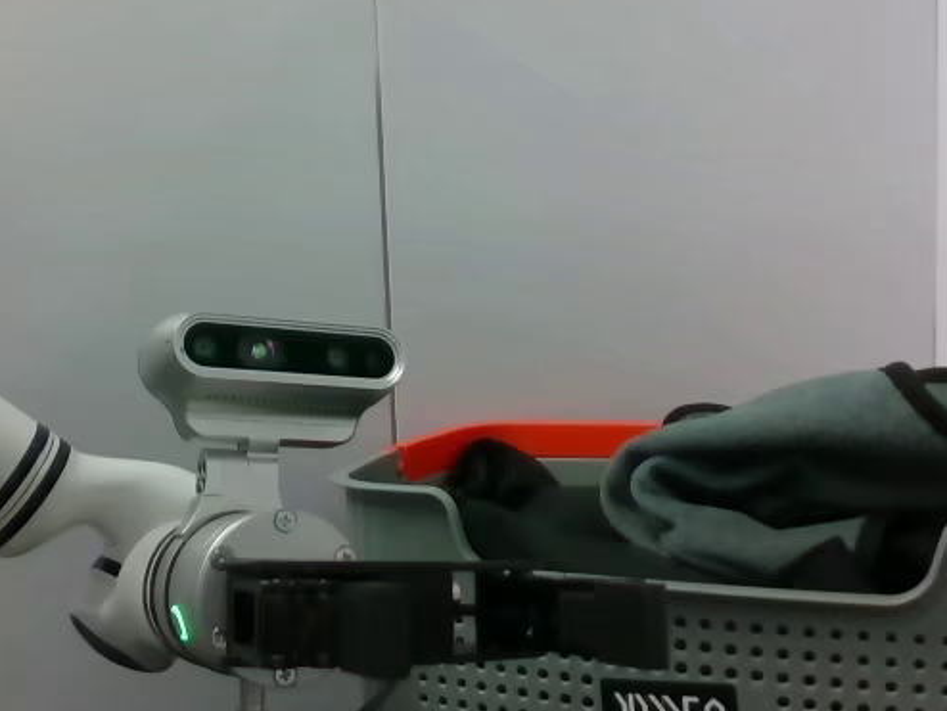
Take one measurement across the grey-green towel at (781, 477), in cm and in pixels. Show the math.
Physical size ≈ 7.4 cm
Endpoints: (766, 395), (797, 561)
Size in pixels = √((797 - 766)² + (561 - 395)²) = 169 px
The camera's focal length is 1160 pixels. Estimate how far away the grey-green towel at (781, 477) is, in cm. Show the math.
Distance = focal length × physical size / size in pixels = 1160 × 7.4 / 169 = 50.8 cm
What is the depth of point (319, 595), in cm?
35.4
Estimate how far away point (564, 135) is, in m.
0.788
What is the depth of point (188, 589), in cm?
41.7
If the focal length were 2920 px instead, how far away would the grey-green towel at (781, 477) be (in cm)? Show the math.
Distance = focal length × physical size / size in pixels = 2920 × 7.4 / 169 = 127.9 cm
